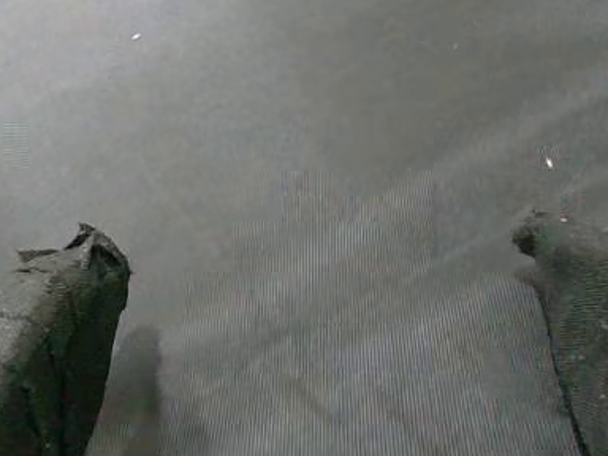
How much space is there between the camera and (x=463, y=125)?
144 millimetres

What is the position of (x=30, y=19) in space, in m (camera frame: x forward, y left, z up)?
(0.214, 0.093, 0.071)

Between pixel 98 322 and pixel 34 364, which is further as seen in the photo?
pixel 98 322

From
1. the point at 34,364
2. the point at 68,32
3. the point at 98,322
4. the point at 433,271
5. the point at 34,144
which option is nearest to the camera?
the point at 34,364

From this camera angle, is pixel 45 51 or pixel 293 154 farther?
pixel 45 51

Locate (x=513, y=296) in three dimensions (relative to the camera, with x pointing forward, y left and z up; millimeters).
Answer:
(115, -37, -12)

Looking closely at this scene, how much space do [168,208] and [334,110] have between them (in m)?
0.046

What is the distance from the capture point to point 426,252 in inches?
4.89

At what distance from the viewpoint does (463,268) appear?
12.1 centimetres

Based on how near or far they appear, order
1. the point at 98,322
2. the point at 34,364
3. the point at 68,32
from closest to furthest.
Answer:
the point at 34,364
the point at 98,322
the point at 68,32

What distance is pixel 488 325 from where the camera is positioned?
11.2cm

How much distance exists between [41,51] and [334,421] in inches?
6.12

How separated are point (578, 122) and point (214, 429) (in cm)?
9.9

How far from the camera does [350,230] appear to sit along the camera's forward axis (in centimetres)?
13.0

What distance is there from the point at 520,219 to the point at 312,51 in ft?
0.251

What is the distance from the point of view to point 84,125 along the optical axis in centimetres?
16.9

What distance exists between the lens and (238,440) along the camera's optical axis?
0.104 m

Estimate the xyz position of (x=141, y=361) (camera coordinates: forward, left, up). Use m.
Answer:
(0.117, 0.029, -0.024)

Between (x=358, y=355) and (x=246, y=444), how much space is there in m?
0.024

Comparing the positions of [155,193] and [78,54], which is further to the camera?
[78,54]

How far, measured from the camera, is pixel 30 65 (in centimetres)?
19.5

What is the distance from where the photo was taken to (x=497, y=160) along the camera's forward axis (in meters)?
0.137

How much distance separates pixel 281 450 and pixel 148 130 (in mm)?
92
